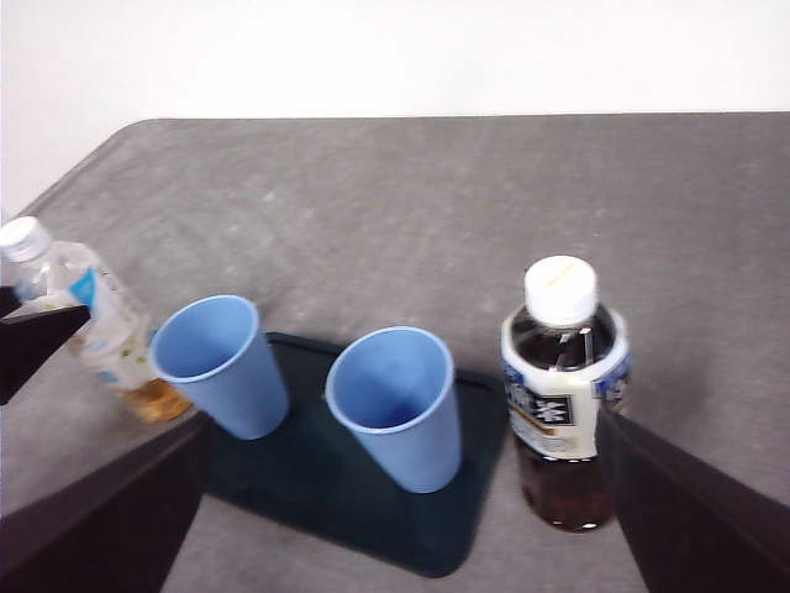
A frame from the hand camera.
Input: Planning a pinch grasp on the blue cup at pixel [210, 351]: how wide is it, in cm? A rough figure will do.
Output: That'd be about 7 centimetres.
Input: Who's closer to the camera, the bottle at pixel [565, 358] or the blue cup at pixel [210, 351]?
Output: The bottle is nearer.
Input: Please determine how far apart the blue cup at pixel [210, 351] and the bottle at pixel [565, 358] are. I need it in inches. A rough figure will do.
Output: Just about 12 inches.
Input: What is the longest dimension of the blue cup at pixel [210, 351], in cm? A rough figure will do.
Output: It measures roughly 12 centimetres.
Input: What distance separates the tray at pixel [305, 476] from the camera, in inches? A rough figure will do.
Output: The tray at pixel [305, 476] sits about 17 inches away.
